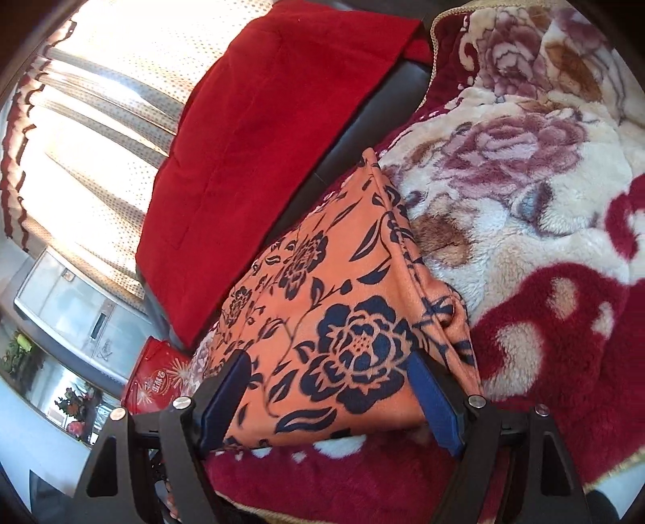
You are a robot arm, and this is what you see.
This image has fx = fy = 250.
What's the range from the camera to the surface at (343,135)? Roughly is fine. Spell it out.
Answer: sixteen inches
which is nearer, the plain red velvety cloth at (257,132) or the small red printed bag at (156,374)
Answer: the plain red velvety cloth
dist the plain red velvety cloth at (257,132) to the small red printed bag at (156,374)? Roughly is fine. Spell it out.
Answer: thirty-one inches
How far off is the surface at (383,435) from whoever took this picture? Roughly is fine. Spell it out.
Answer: five inches
